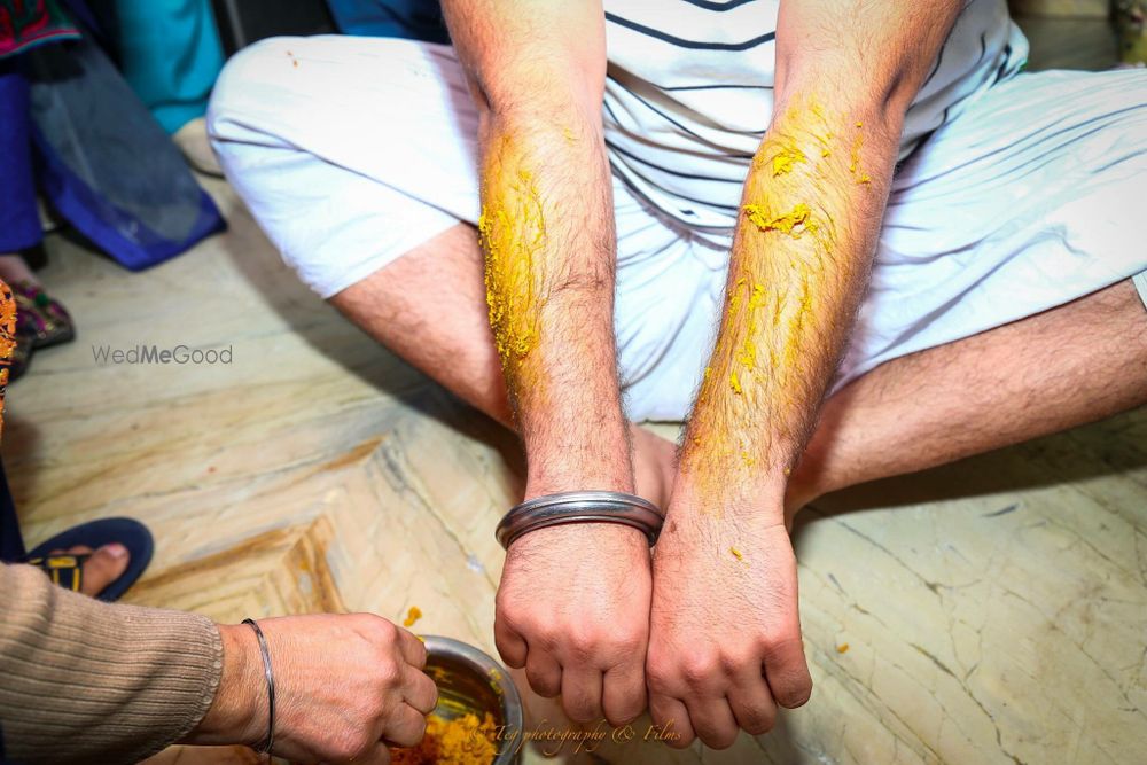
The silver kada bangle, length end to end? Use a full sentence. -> Along its longest axis, the silver kada bangle measures 79 millimetres.
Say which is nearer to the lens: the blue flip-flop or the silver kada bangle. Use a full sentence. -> Between the blue flip-flop and the silver kada bangle, the lens is nearest to the silver kada bangle.
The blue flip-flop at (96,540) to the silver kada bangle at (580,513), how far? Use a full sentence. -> Measured point to point, the blue flip-flop at (96,540) and the silver kada bangle at (580,513) are 433 millimetres apart.
